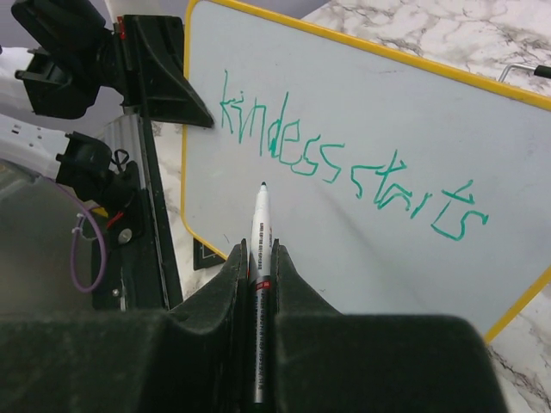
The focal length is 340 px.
From the viewpoint of this photo, pixel [89, 23] is 35.8 centimeters away.
Pixel [255, 282] is at a depth of 11.3 centimeters.
The estimated distance from pixel [89, 23] to the white marker at [261, 232] is 35.2 centimeters.
